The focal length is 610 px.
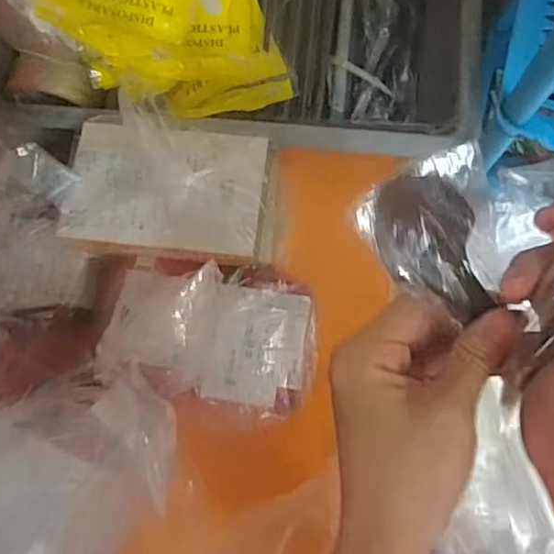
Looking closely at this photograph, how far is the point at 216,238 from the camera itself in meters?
0.520

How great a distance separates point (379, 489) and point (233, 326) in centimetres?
28.9

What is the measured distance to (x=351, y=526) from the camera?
0.984 ft

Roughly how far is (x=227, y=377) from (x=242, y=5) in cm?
35.9

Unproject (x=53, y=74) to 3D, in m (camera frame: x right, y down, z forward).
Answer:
(-0.224, -0.205, 0.585)

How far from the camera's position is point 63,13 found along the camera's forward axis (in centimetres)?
53.0

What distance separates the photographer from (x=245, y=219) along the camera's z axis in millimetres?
527

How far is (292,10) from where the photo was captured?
61.9 centimetres

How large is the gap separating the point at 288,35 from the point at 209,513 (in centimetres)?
45.7

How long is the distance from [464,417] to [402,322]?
50 millimetres

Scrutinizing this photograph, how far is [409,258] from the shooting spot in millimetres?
284

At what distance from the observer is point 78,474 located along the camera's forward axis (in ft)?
1.478

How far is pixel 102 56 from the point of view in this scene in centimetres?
55.9

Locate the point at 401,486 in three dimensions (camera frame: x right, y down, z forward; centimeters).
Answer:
(5.4, 8.5, 28.9)

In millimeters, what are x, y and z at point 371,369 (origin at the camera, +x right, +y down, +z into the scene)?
(44, 39, 299)

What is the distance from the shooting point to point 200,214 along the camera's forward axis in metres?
0.517
